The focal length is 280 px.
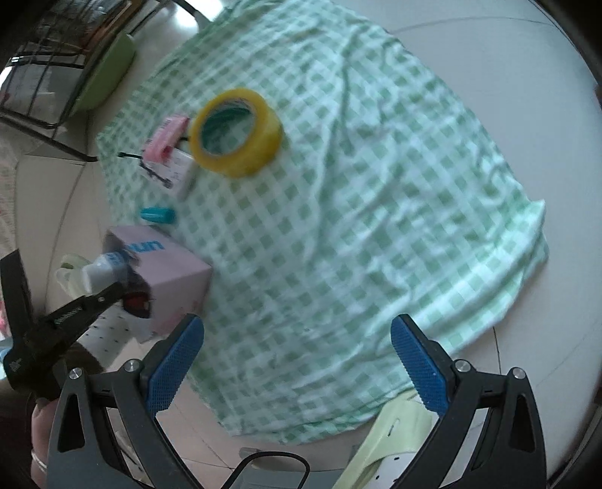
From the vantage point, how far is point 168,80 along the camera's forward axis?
0.310 m

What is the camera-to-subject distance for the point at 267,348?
0.375 metres

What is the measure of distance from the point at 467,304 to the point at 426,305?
61 mm

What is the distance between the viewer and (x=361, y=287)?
32.5 centimetres

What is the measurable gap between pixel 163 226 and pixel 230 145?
17.4cm

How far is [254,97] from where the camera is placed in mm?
249

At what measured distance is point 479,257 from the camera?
27.2 centimetres

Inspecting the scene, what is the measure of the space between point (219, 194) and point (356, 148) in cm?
19.7

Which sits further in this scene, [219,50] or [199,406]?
[199,406]

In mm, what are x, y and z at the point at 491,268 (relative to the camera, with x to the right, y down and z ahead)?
(252, 12, 264)

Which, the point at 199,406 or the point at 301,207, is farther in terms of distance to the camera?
the point at 199,406

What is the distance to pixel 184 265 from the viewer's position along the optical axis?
322 mm

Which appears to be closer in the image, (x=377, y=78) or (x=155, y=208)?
(x=377, y=78)

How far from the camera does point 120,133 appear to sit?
1.166ft

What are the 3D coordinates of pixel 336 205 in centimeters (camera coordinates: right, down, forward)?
(4.5, -6.7, 30.9)

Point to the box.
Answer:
(165,278)

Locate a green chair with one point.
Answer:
(105, 71)

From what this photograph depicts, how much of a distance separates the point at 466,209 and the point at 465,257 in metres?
0.063

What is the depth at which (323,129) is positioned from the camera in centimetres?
28.8
